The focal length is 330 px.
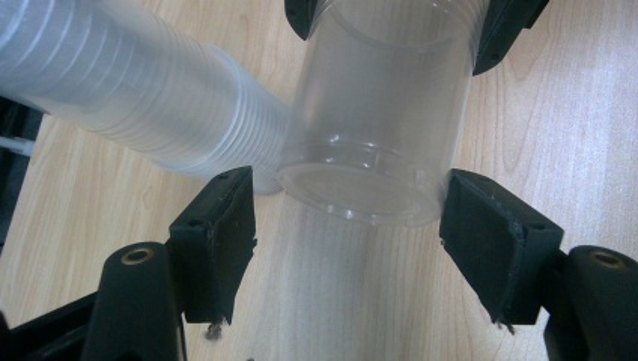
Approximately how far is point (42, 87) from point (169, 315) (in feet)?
0.33

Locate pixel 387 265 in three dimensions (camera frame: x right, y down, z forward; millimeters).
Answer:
(44, 55, 211)

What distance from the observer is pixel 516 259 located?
0.231 ft

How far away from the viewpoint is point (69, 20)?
0.10 m

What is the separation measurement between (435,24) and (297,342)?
0.21 m

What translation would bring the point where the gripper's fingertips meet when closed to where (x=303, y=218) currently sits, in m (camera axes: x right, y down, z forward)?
(-0.021, 0.020, 0.123)

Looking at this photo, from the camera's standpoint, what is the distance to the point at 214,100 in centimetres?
15.3

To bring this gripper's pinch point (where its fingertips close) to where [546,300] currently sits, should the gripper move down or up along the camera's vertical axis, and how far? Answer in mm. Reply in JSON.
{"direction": "down", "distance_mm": 19}

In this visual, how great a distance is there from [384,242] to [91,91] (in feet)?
0.57

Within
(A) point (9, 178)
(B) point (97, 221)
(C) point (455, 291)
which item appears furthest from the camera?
(A) point (9, 178)

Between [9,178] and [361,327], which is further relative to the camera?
[9,178]

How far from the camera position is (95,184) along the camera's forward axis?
32.3 centimetres

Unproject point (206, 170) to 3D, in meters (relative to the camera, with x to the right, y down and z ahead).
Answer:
(-0.060, -0.005, 0.174)

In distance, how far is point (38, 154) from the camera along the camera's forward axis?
0.36 m

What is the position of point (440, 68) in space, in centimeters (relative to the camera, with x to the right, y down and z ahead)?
(3.1, -2.9, 8.3)

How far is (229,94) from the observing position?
16.0 centimetres

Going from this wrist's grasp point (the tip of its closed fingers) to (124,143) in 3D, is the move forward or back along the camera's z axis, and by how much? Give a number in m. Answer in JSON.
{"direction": "forward", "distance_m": 0.031}

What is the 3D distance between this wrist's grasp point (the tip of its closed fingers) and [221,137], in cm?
8.0

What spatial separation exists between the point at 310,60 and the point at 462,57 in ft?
0.17

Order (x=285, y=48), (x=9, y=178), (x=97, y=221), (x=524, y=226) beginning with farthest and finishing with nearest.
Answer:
(x=9, y=178) → (x=97, y=221) → (x=285, y=48) → (x=524, y=226)

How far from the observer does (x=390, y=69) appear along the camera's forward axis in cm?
8.0

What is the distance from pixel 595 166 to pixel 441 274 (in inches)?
4.10

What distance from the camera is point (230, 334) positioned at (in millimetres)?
241

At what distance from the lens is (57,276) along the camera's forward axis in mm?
318

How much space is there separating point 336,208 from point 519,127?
5.69 inches

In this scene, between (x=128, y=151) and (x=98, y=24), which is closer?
(x=98, y=24)

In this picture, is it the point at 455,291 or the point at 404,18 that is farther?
the point at 455,291
